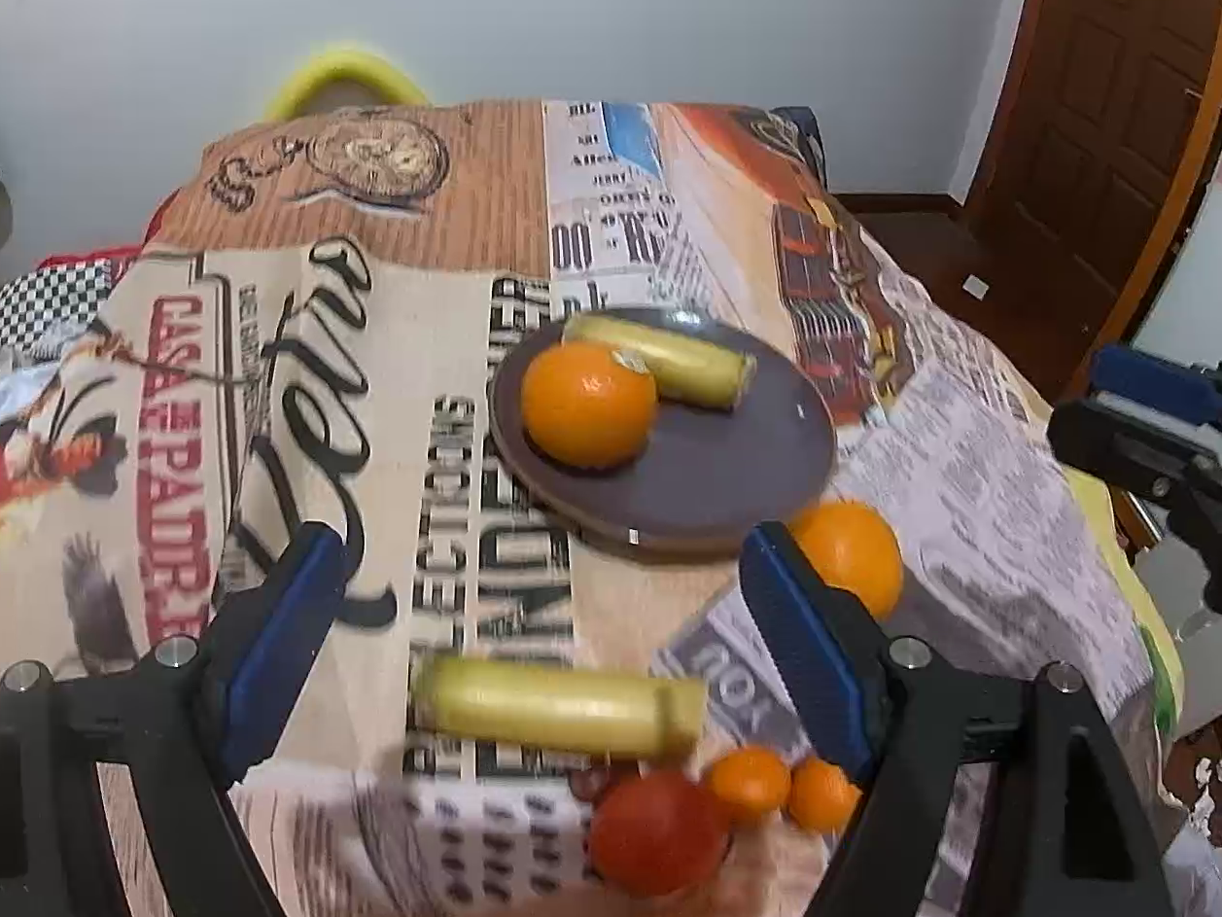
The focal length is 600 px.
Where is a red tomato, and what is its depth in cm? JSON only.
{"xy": [659, 834], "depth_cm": 14.5}
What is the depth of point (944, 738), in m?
0.05
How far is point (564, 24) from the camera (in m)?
1.17
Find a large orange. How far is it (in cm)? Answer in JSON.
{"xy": [589, 400], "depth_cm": 27.6}
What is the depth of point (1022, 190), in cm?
151.5
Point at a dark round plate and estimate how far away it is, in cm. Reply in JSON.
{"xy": [714, 475], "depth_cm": 30.4}
